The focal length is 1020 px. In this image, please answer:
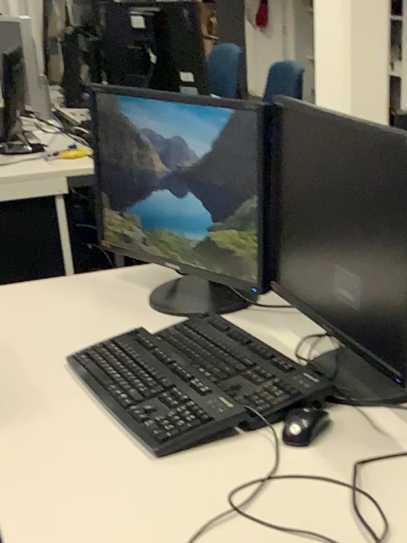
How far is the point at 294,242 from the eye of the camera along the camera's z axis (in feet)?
6.06

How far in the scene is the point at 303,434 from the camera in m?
1.55

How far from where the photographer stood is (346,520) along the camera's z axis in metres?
1.31

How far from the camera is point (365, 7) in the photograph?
3.47 meters

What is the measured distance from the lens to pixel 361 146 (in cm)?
157

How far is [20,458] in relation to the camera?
154 cm

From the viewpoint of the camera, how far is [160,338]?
1921 millimetres

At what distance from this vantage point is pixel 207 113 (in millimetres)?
2090

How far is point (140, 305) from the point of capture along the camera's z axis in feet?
7.12
